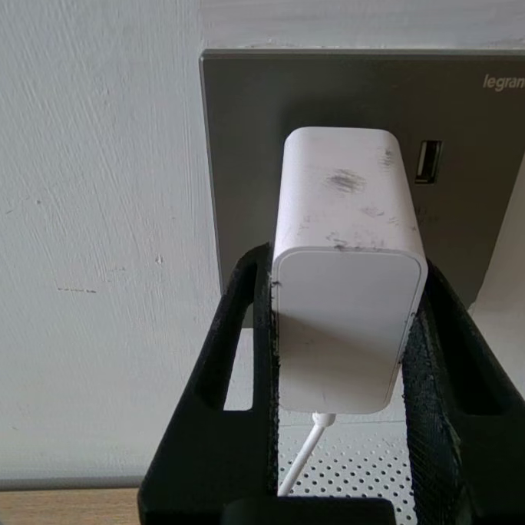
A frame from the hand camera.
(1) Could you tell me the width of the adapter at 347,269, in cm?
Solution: approx. 2.9 cm
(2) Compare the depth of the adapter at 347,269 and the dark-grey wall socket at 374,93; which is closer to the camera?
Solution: the adapter
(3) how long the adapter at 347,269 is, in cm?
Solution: approx. 7.0 cm
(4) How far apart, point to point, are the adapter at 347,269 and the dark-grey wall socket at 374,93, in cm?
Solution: approx. 5.4 cm
